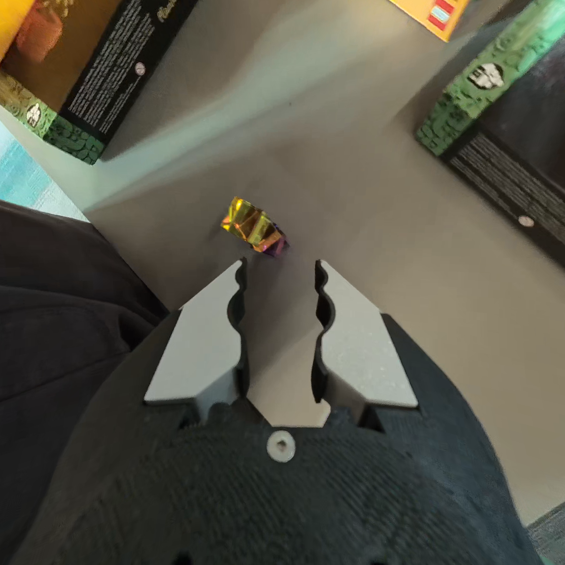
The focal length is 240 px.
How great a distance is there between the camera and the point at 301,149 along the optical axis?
25.7 cm

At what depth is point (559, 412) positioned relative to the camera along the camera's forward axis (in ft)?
0.717

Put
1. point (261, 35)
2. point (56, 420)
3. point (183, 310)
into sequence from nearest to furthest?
point (183, 310) → point (56, 420) → point (261, 35)

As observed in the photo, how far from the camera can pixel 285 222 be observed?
0.857 feet

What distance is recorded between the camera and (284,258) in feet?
0.860

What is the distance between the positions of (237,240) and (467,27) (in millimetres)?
303

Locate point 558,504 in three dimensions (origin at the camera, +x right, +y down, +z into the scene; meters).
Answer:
(0.257, 0.207, 0.220)

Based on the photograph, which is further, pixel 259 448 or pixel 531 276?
pixel 531 276

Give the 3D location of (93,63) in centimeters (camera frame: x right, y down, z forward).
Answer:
(-18.9, -21.8, 23.6)

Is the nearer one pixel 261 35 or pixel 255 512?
pixel 255 512

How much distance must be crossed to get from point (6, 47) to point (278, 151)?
11.68 inches

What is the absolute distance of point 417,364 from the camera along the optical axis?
7.2 centimetres

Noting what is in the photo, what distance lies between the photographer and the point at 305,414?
0.261m

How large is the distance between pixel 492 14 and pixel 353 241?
0.242 metres

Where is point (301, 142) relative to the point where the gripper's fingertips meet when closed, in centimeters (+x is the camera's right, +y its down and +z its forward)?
(2.1, -13.7, 10.4)

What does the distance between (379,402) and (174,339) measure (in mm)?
66

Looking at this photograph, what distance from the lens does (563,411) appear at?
21.8 centimetres

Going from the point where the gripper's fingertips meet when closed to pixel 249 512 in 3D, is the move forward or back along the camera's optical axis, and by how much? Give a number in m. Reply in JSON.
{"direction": "back", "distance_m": 0.111}

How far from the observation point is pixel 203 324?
0.282 feet

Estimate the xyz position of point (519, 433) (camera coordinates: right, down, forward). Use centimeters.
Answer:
(22.5, 14.3, 22.5)

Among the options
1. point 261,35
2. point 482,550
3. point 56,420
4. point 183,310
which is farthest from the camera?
point 261,35

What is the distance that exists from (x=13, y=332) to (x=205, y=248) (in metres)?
0.167

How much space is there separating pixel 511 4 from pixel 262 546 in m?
0.411

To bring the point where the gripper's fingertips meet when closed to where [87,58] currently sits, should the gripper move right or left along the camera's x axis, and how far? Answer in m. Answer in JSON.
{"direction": "left", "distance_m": 0.190}

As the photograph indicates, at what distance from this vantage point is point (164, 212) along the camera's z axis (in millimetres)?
286

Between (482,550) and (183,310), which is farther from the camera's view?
(183,310)

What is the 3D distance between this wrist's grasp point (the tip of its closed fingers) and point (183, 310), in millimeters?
76
